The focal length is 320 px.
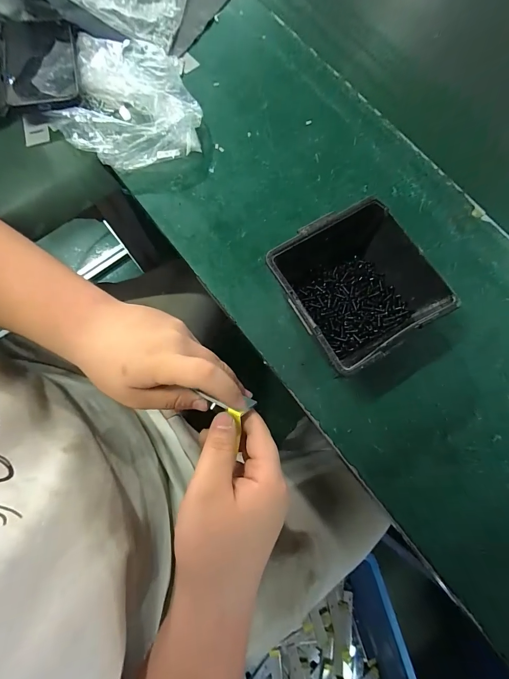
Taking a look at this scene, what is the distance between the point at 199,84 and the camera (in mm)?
378

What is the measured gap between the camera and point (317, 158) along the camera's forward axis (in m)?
0.356

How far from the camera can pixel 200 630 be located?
18.8 cm

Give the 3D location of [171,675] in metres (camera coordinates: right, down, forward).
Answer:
(-0.048, 0.195, 0.185)

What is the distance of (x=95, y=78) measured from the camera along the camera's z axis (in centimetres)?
35.1

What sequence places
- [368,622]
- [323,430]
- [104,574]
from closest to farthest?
[104,574] < [323,430] < [368,622]

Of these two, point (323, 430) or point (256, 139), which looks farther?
point (256, 139)

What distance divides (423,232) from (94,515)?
393mm

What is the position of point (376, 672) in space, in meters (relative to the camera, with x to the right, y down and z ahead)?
(0.321, 0.871, 0.835)

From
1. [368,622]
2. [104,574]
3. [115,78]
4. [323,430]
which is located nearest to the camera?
[104,574]

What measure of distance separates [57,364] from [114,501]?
0.220 metres

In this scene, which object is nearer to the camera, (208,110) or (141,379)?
(141,379)

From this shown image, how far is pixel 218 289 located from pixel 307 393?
0.133m

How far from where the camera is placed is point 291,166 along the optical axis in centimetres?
35.2

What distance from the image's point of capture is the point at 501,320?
314 millimetres

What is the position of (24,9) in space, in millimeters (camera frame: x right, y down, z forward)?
(-277, -398, 385)

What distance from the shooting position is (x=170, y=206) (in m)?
0.341

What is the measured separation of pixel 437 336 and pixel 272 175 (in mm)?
242

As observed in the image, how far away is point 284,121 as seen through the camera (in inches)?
14.32

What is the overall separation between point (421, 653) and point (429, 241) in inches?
52.41

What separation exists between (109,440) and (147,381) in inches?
4.27

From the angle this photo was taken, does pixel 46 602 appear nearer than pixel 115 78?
Yes

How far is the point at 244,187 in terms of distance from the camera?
346 mm
